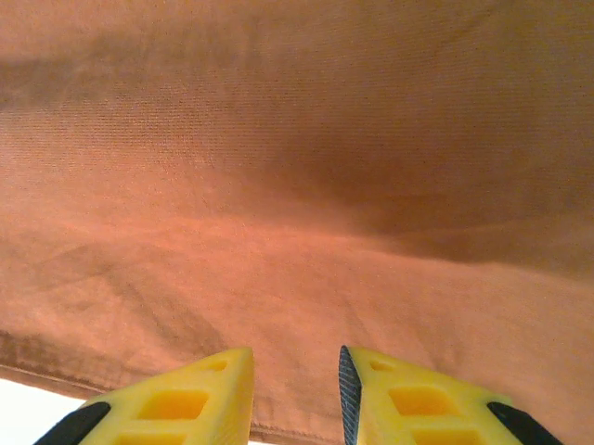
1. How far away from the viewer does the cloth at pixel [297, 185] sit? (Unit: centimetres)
About 12.0 cm from the camera.
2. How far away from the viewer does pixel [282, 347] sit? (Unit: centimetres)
About 15.4 cm from the camera.
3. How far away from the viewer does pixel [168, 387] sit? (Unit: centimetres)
About 7.0 cm from the camera.
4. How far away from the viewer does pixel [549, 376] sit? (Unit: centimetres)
About 12.2 cm from the camera.
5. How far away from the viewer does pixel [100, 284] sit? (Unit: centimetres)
About 17.4 cm from the camera.
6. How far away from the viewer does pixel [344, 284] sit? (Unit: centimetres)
About 13.1 cm from the camera.
